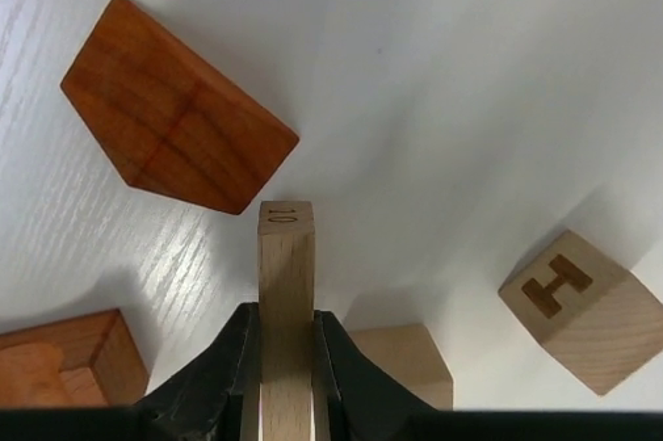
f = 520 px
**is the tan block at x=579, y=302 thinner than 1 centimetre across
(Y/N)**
N

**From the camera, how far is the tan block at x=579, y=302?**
Somewhere near 0.137 metres.

